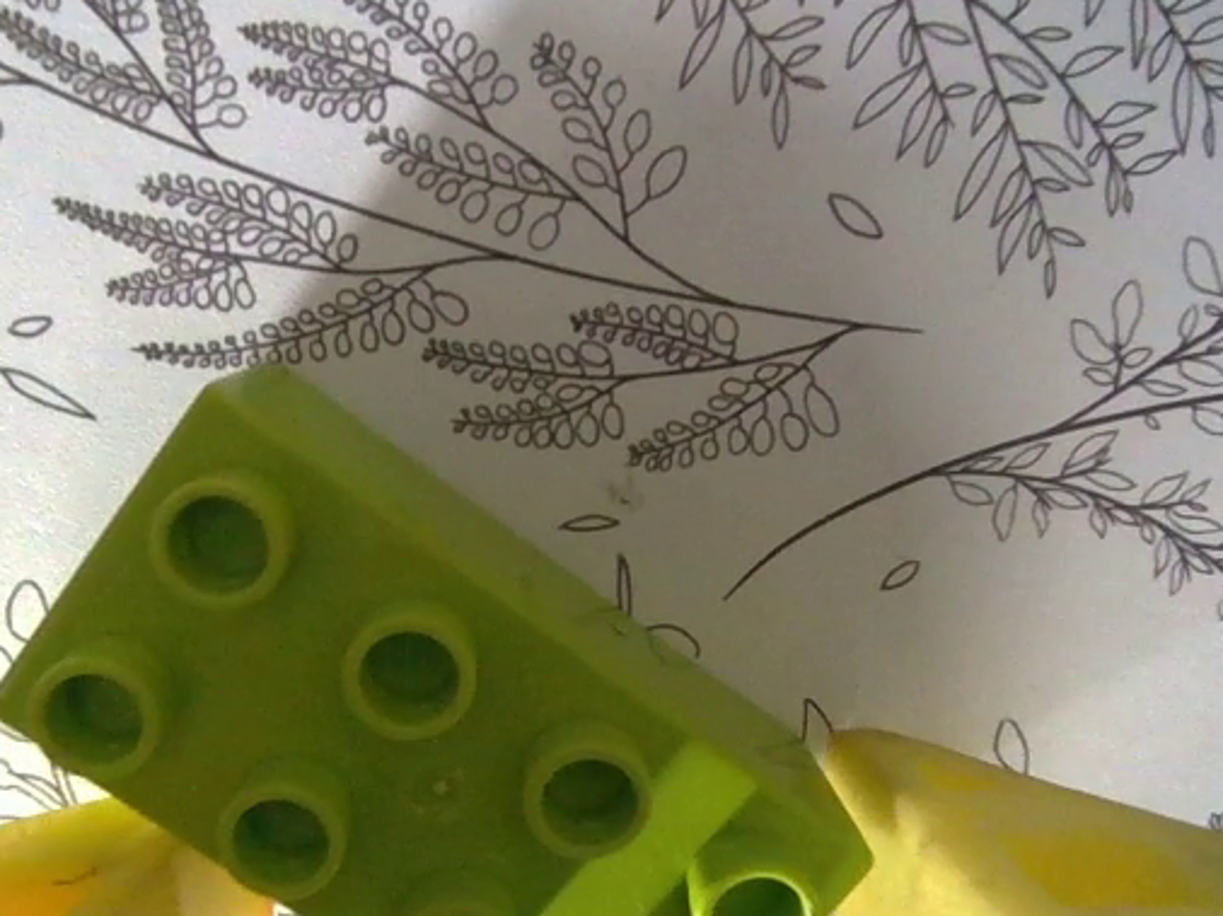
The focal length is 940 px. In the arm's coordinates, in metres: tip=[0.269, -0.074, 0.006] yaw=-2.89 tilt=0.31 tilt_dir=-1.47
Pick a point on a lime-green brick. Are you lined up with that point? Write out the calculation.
Lime-green brick: pixel (431, 743)
Spot straight below the gripper: (541, 788)
Offset right in the image ≈ -0.009 m
Offset up in the image ≈ 0.018 m
Image right, in the arm's axes = (cos(yaw), sin(yaw)) = (cos(-2.89), sin(-2.89)) = (-0.969, -0.249)
Image up, in the arm's axes = (-sin(yaw), cos(yaw)) = (0.249, -0.969)
Move = offset right · image right + offset up · image up = -0.009 · (-0.969, -0.249) + 0.018 · (0.249, -0.969) = (0.013, -0.015) m
New position = tip + move = (0.269, -0.074) + (0.013, -0.015) = (0.282, -0.089) m
Length of the move = √(0.013² + (-0.015)²) = 0.01985 m
Lined up (within 0.02 m)? 0.01985 < 0.02, so yes
